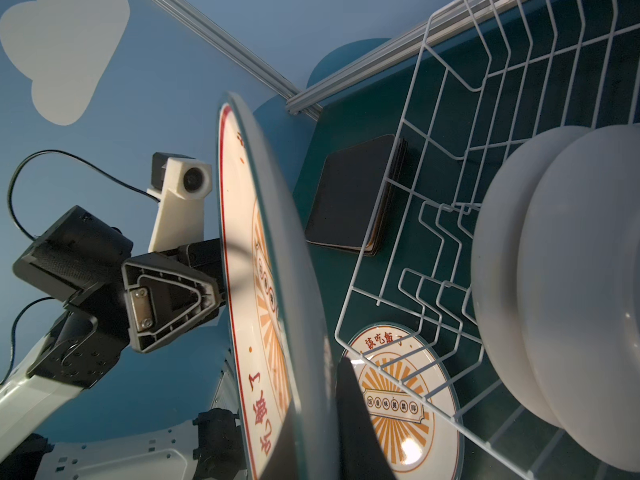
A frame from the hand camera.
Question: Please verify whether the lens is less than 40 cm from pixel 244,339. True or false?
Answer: true

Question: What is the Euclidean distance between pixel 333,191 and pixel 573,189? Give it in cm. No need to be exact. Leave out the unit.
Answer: 44

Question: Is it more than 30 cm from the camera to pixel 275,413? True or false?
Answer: false

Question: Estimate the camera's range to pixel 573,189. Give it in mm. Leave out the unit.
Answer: 151

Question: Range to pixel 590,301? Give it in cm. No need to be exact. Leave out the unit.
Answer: 14

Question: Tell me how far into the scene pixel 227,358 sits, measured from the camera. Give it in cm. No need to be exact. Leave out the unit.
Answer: 83

